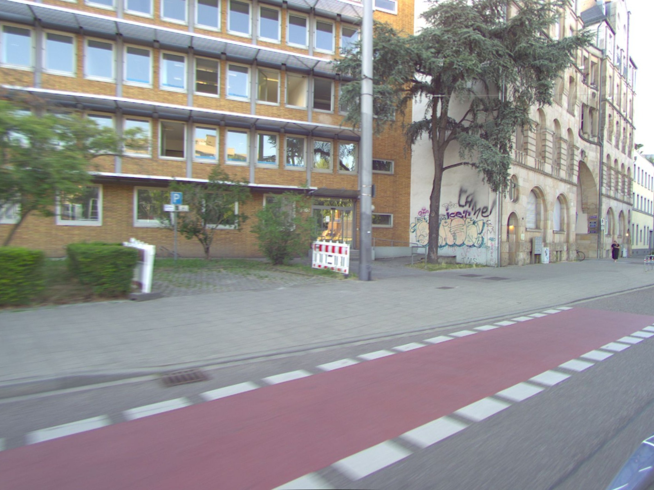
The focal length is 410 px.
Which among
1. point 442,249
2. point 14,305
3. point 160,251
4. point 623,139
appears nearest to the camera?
point 14,305

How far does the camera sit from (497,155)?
15639mm

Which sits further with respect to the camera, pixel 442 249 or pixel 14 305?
pixel 442 249

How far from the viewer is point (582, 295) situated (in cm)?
1088

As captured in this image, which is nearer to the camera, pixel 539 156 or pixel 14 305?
pixel 14 305

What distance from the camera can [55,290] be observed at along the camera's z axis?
8.79 meters

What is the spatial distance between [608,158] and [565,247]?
13308 millimetres

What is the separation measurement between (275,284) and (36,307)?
5.53 m

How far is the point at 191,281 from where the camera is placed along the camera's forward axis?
1159 cm

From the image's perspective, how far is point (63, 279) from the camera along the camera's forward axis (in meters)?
10.5

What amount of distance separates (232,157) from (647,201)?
53.0 m

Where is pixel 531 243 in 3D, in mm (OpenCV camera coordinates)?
(12083, -75, 23868)

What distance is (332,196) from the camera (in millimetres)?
22024

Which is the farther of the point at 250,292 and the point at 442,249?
the point at 442,249

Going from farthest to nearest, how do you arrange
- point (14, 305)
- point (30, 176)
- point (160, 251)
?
point (160, 251), point (30, 176), point (14, 305)

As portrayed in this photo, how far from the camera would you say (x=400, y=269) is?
16.5 m

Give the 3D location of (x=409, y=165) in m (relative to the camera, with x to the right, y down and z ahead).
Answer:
(5.01, -4.65, 24.45)

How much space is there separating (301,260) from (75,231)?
9.90m

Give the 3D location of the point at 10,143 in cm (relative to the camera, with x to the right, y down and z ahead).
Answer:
(-616, -191, 792)

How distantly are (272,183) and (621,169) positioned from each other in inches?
1458

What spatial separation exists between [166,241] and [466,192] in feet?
51.2

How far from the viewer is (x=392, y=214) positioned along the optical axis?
2416cm

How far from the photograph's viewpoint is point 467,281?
42.9 ft
